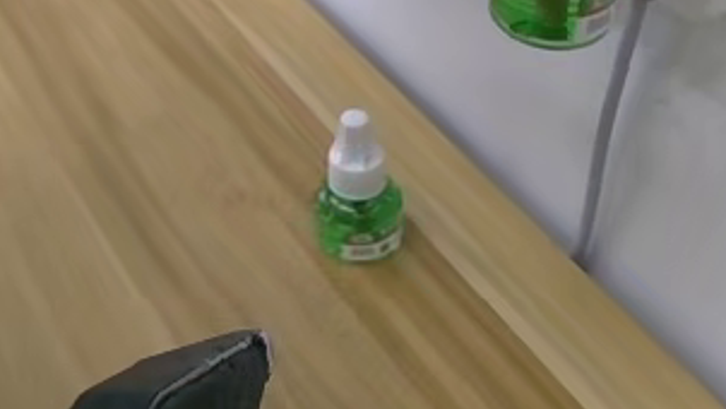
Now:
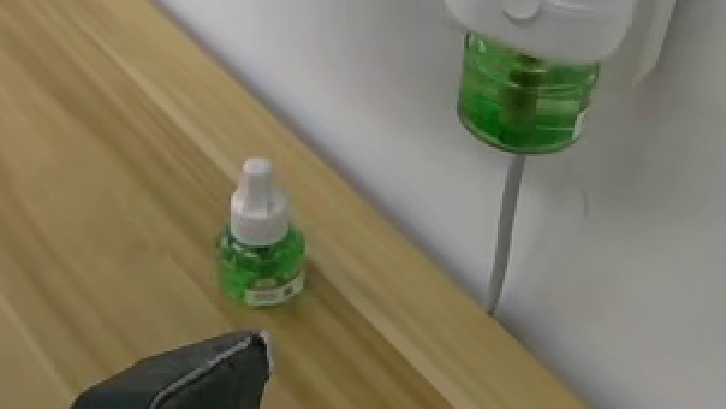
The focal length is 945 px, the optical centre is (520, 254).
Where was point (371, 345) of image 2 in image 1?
[467, 304]
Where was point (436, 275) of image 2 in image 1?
[536, 234]
